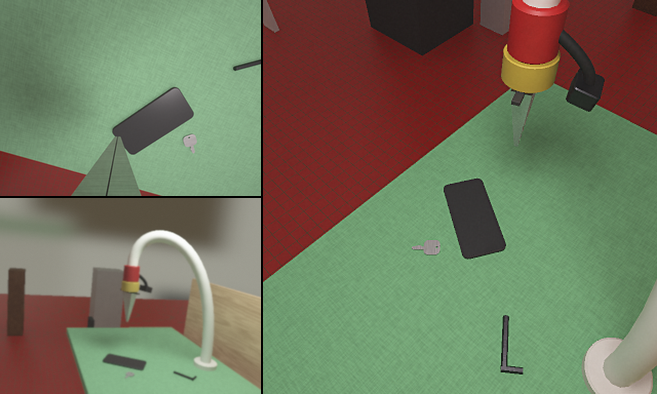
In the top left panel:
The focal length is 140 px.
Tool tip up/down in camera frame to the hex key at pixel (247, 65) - Up
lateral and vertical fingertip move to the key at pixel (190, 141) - 14.3 centimeters right; 9.2 centimeters down
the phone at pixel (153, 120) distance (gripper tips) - 15.3 centimeters
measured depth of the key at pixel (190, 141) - 29.5 centimeters
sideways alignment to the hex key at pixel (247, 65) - 23.2 centimeters right
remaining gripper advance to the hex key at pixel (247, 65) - 14.0 centimeters
